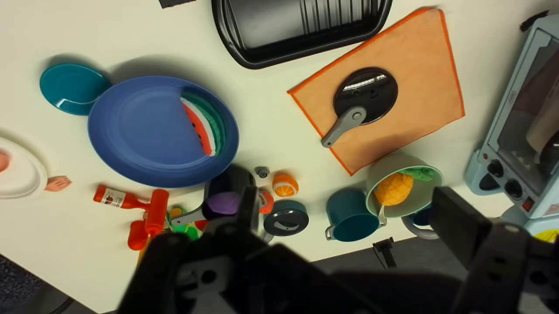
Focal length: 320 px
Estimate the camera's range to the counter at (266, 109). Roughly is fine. 60 cm
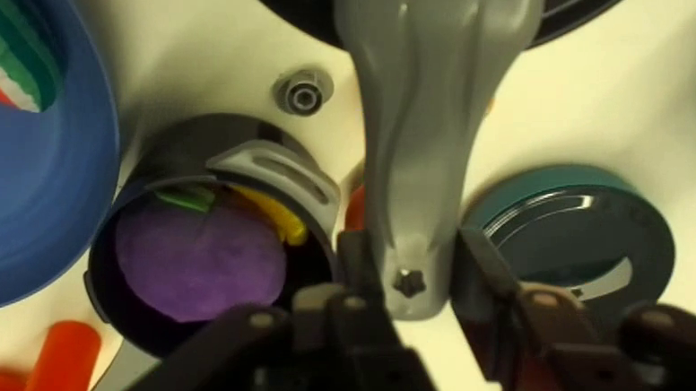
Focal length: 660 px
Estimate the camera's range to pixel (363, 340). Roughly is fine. 11 cm
